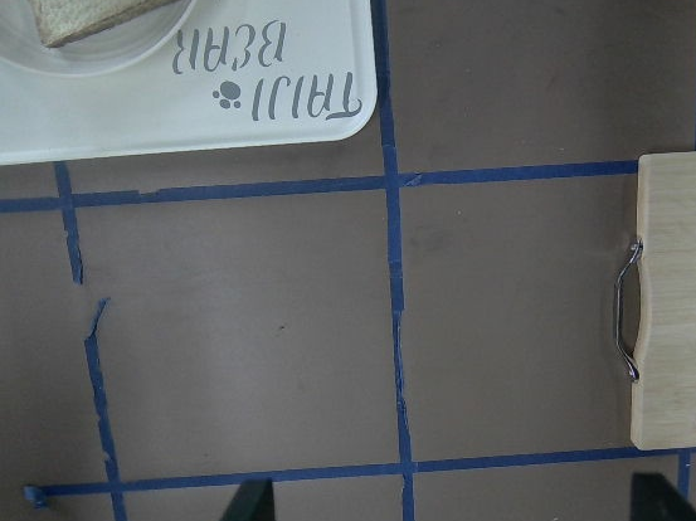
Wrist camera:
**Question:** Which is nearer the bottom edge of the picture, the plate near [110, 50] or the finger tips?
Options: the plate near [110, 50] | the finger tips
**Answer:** the finger tips

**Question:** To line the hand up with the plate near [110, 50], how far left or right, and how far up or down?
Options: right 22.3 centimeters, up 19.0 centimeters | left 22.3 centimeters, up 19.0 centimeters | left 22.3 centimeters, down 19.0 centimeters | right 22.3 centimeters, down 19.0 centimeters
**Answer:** left 22.3 centimeters, up 19.0 centimeters

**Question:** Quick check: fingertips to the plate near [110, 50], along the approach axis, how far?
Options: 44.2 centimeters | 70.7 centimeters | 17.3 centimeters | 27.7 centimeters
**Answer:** 27.7 centimeters

